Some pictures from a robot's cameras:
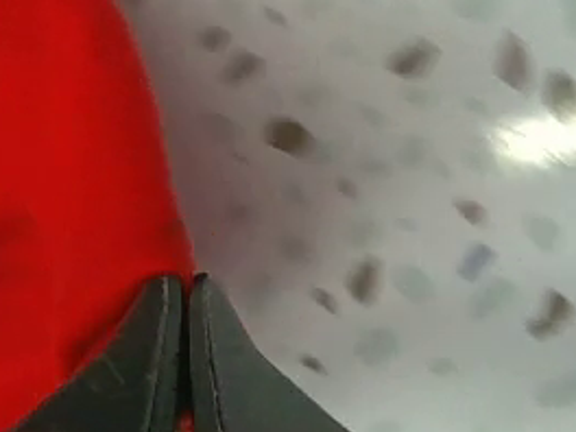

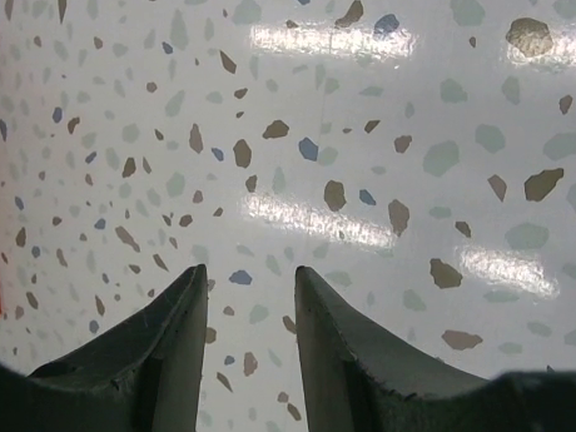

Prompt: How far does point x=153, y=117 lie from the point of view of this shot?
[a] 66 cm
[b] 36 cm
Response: [b]

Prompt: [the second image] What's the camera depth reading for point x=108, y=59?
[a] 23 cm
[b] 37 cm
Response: [b]

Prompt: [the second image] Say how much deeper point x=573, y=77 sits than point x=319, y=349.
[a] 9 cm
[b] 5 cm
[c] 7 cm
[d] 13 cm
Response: [d]

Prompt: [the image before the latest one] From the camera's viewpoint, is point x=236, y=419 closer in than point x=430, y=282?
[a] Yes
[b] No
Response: [a]

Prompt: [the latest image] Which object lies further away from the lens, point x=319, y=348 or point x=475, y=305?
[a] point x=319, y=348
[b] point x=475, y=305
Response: [b]

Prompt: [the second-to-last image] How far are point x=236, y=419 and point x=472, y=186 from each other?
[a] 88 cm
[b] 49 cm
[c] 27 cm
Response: [c]

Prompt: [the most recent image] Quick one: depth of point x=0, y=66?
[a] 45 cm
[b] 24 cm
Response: [a]

